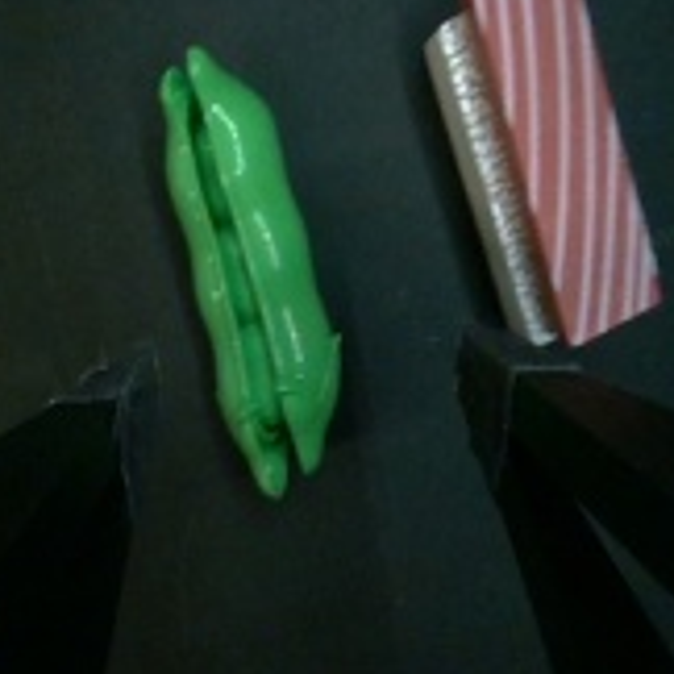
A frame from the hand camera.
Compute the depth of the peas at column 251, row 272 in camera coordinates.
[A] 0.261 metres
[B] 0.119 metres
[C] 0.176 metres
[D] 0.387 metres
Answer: C
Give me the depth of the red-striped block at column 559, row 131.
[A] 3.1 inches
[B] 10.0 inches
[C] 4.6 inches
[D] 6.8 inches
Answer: D
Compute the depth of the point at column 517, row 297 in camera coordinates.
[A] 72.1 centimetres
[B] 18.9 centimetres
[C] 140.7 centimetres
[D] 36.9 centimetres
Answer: B
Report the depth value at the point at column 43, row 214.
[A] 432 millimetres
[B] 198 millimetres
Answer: B
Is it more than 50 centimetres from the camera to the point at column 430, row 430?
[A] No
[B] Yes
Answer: A
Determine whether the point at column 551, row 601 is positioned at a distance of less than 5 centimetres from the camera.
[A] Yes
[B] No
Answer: B
